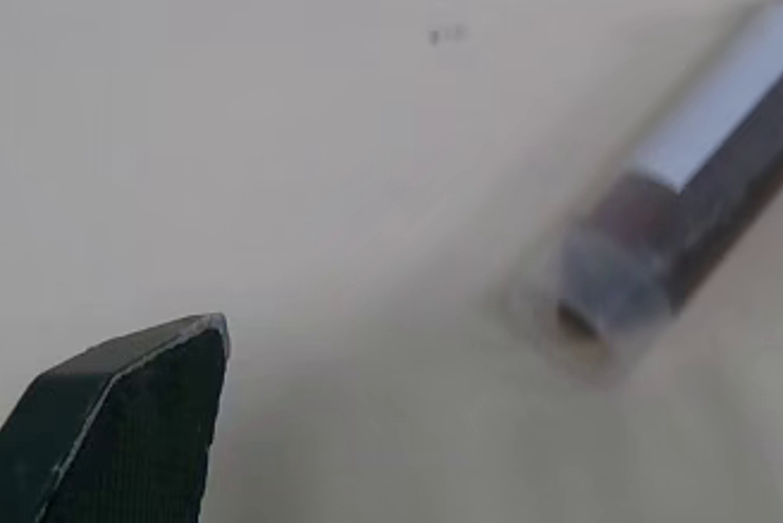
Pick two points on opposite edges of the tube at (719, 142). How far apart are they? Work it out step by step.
True span ≈ 2.7 cm
Edge pixels: (674, 103), (777, 192)
Apparent span = √((777 - 674)² + (192 - 103)²) = 136 px
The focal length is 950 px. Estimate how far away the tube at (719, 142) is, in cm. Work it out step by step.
Distance from the camera = focal length × true span / apparent span = 950 × 2.7 / 136 = 18.9 cm
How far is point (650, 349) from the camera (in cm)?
17.7
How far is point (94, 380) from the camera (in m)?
0.075
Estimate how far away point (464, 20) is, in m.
0.256
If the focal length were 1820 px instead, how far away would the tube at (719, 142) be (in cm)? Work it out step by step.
Distance from the camera = focal length × true span / apparent span = 1820 × 2.7 / 136 = 36.1 cm
